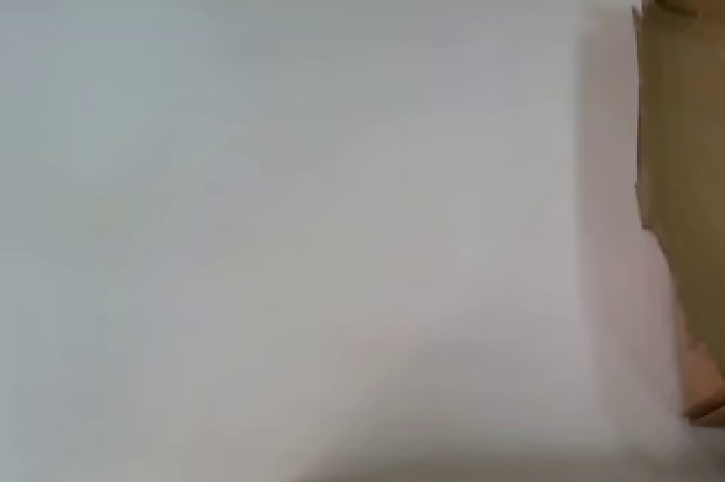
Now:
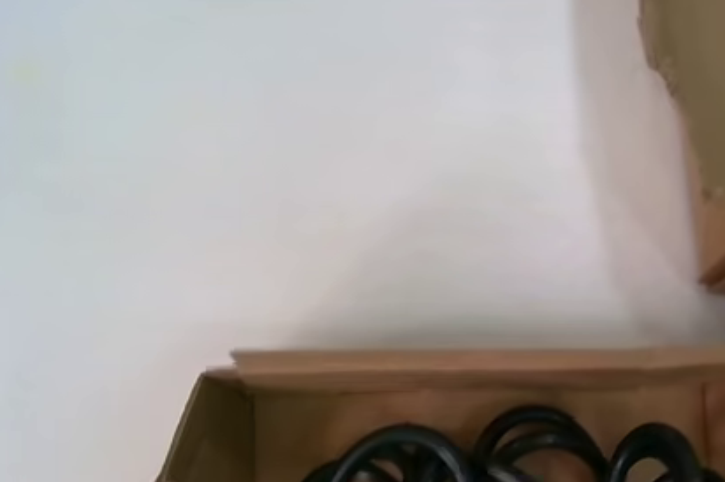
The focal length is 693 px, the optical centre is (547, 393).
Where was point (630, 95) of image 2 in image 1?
[627, 242]
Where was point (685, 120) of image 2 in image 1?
[674, 275]
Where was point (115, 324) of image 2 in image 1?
[157, 443]
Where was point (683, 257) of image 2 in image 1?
[669, 391]
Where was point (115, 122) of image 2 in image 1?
[171, 261]
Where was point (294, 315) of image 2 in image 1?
[317, 439]
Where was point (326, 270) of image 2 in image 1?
[348, 397]
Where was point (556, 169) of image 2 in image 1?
[558, 309]
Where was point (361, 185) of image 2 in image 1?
[383, 321]
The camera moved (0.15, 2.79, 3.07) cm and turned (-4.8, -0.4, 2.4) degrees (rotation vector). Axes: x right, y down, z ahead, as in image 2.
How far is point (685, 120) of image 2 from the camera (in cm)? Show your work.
Match in image 1: (674, 275)
Lens distortion: small
Without the rotation = (674, 275) rotated by (4.8, 0.4, -2.4) degrees = (675, 209)
Disparity in y = 209 - 120 = 89 px
Pixels from centre = 209 - 393 = -184 px
Depth = (focal length * move down - pixels from centre * move ahead) / disparity = (693 * 2.79 - (-184) * 3.07) / 89 = (1933.47 - (-564.88)) / 89 = 2498.35 / 89 = 28.1 cm
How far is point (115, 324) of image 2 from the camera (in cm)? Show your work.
Match in image 1: (157, 443)
Lens distortion: small
Without the rotation = (157, 443) rotated by (4.8, 0.4, -2.4) degrees = (166, 401)
Disparity in y = 401 - 324 = 77 px
Pixels from centre = 401 - 393 = 8 px
Depth = (focal length * move down - pixels from centre * move ahead) / disparity = (693 * 2.79 - 8 * 3.07) / 77 = (1933.47 - 24.56) / 77 = 1908.91 / 77 = 24.8 cm
